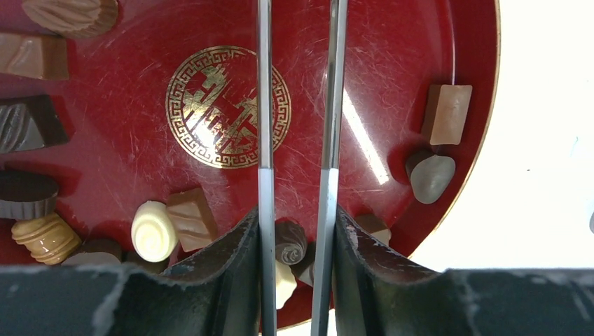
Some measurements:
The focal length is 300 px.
measured depth of the red plate near (x=151, y=71) = 15.9 cm.
physical length of the tan chocolate near (x=448, y=98) = 3.5 cm.
breadth of the tan chocolate near (x=448, y=98) = 2.3 cm.
the tan chocolate near (x=448, y=98) depth (from camera) = 17.6 cm.
straight-line distance the tan chocolate near (x=448, y=98) to the red plate near (x=151, y=71) = 16.6 cm.
